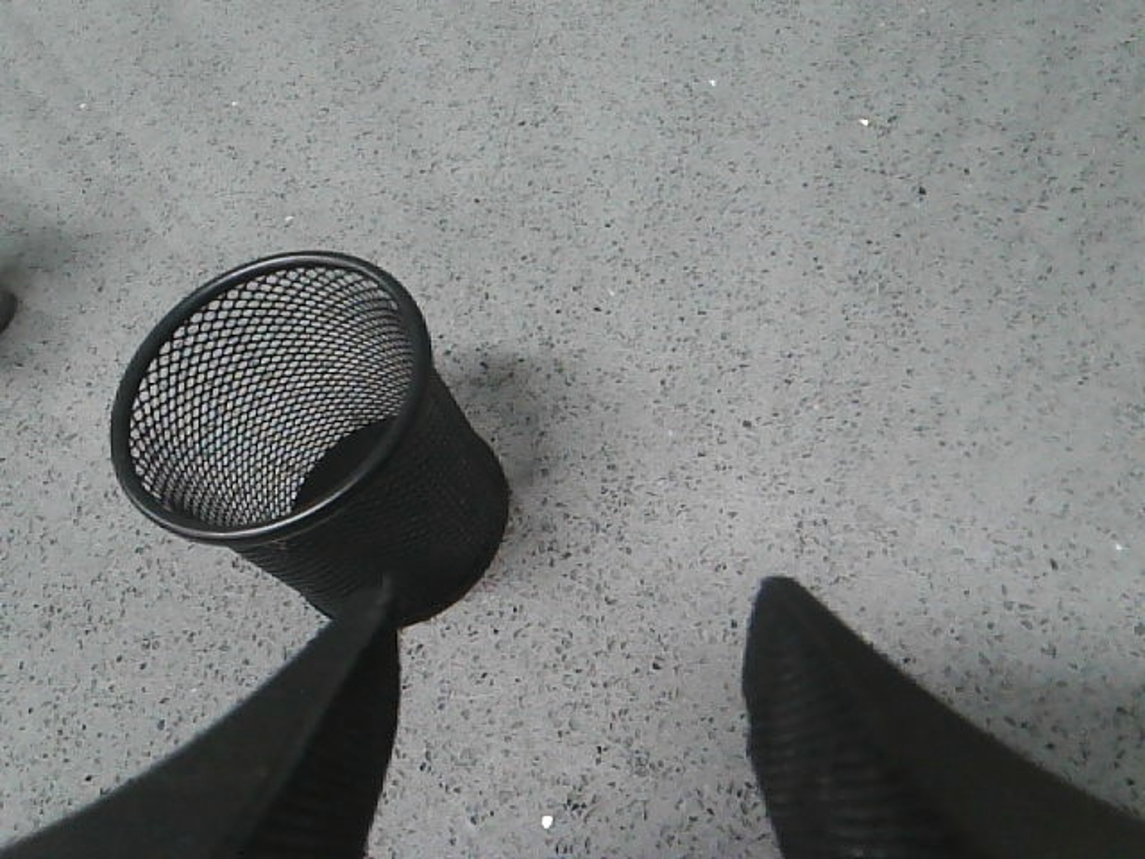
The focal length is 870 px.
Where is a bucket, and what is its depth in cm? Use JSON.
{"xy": [294, 430], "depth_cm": 31.1}
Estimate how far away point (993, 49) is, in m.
0.37
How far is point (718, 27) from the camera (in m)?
0.41
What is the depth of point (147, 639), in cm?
31.3
